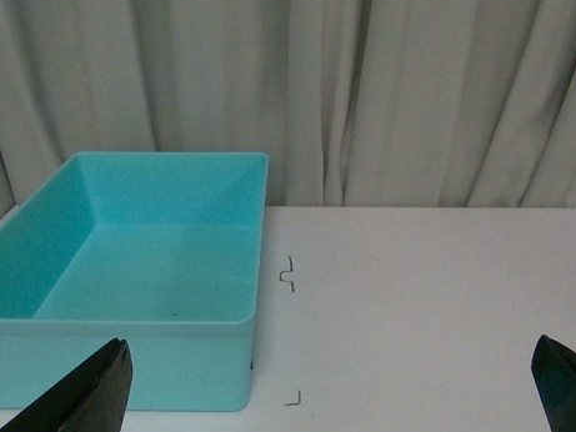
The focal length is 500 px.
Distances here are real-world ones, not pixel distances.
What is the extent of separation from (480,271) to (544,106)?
0.216 m

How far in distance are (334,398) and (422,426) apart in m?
0.072

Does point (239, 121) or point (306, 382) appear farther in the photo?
point (239, 121)

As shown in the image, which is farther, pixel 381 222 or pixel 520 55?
pixel 381 222

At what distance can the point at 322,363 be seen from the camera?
438 mm

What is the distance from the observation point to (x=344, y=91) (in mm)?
577

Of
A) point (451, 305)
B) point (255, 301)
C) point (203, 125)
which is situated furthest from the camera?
point (203, 125)

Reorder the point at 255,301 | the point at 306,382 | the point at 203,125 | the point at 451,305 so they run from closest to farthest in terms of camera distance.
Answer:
the point at 255,301, the point at 306,382, the point at 451,305, the point at 203,125

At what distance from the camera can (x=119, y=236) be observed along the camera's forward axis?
2.020 feet

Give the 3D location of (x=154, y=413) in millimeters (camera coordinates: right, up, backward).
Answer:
(-106, -156, -384)

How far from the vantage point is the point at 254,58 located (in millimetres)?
578

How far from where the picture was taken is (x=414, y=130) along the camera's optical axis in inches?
23.93

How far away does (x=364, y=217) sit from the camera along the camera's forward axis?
68.8cm

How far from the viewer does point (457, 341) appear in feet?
1.544

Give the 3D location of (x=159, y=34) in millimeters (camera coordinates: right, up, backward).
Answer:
(-143, 202, -560)

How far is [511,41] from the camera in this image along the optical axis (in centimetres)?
57.5

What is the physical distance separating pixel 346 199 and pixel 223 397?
34.6 cm

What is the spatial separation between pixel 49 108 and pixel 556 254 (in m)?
0.644

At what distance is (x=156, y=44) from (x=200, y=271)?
0.853 feet

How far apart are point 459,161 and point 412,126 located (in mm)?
89

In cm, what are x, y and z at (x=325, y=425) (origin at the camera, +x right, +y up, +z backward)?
(2.9, -16.3, -38.1)

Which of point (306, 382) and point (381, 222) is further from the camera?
point (381, 222)

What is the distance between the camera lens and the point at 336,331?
0.476m
